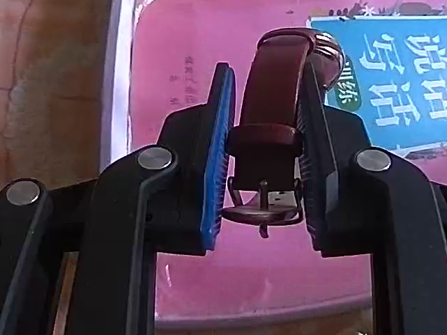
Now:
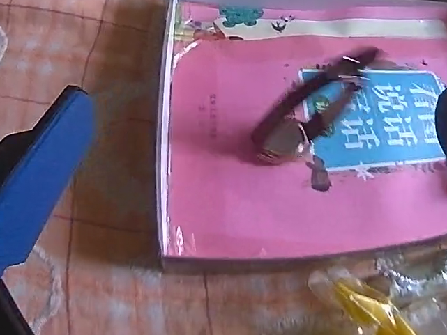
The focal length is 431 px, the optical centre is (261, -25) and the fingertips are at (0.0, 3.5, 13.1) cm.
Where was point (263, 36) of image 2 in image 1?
out of view
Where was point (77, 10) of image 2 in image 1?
out of view
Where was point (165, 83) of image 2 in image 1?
[120, 43]
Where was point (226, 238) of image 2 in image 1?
[214, 270]
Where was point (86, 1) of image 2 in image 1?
out of view
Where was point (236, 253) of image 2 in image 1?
[228, 297]
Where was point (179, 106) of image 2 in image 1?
[143, 76]
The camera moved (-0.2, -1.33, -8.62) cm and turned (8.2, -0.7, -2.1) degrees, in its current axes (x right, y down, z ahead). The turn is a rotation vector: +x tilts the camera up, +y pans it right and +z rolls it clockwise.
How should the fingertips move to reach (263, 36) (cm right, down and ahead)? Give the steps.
Match in image 1: out of view, so can't triangulate
Estimated depth ≈ 34.3 cm
Right of the camera = (x - centre x) × depth / focal length = (263 - 261) × 34.3 / 431 = 0.2 cm
Down from the camera = (y - centre y) × depth / focal length = (36 - (-25)) × 34.3 / 431 = 4.9 cm
Offset = (right, down, depth) - fingertips = (0.2, 4.9, 34.3) - (0.0, 3.5, 13.1) = (0.2, 1.4, 21.2) cm
Between the fingers? no
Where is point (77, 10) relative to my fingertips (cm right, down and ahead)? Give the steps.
Match in image 1: out of view, so can't triangulate
Estimated depth ≈ 31.7 cm
Right of the camera ≈ -14.5 cm
Down from the camera ≈ 2.8 cm
Offset = (right, down, depth) - fingertips = (-14.5, 2.8, 31.7) - (0.0, 3.5, 13.1) = (-14.5, -0.7, 18.6) cm
Between the fingers? no
